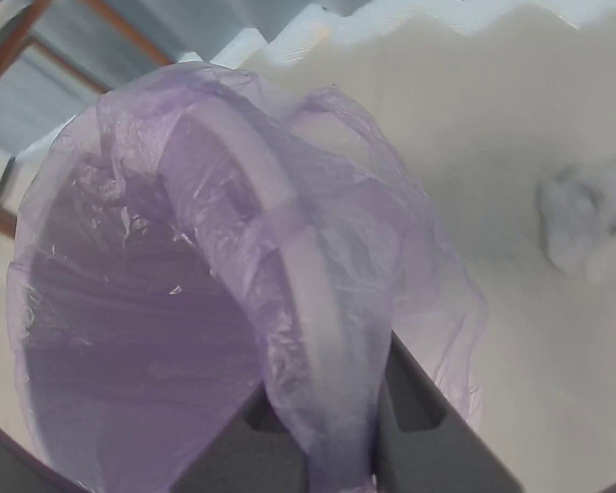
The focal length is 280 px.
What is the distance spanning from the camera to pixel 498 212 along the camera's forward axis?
0.256 metres

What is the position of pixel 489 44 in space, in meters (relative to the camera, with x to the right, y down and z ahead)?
(0.261, -0.284, 0.278)

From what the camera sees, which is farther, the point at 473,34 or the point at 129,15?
the point at 129,15

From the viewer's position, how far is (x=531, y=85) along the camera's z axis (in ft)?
0.804

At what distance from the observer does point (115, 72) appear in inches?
23.54

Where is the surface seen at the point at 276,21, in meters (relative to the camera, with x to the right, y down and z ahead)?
(-0.076, -0.426, 0.427)

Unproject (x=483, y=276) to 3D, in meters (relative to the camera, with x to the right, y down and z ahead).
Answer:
(0.179, 0.038, 0.256)

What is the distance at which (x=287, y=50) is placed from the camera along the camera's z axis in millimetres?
472

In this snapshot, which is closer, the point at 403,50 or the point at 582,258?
the point at 582,258

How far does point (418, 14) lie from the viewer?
0.343 meters

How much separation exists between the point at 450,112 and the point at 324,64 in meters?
0.248

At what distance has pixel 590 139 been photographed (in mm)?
205

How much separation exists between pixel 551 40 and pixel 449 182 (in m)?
0.285

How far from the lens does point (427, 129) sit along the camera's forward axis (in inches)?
12.12

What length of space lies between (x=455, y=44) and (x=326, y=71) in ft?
0.714

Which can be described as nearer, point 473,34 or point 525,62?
point 525,62

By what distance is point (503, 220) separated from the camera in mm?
252

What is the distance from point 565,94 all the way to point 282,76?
1.531 feet

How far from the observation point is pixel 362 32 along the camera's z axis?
1.285 feet

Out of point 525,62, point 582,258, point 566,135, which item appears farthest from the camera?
point 525,62

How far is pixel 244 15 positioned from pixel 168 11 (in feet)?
0.585

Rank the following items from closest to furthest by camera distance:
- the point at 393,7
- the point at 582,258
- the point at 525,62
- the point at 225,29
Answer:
the point at 582,258
the point at 525,62
the point at 393,7
the point at 225,29

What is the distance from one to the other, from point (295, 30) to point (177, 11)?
26.0 centimetres
